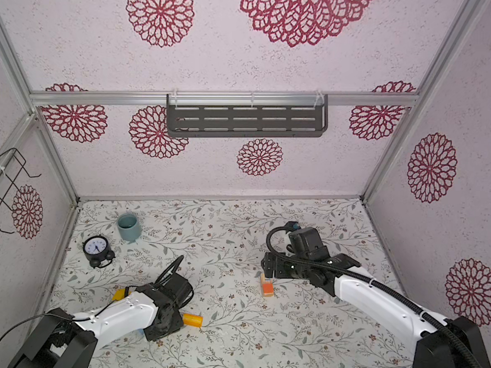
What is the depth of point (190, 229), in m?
1.139
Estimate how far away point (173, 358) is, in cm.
84.8
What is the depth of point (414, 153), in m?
1.015
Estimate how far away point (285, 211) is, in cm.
119.6
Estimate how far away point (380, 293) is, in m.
0.530
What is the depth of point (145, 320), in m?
0.610
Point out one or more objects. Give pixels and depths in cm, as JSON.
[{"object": "teal ceramic cup", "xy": [129, 224], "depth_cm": 110.5}, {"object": "black alarm clock", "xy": [96, 249], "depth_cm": 104.9}]
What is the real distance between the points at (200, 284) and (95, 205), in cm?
54.6
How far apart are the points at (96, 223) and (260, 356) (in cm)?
74.0
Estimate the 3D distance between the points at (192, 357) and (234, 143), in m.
0.718
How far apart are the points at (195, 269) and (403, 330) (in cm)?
65.3
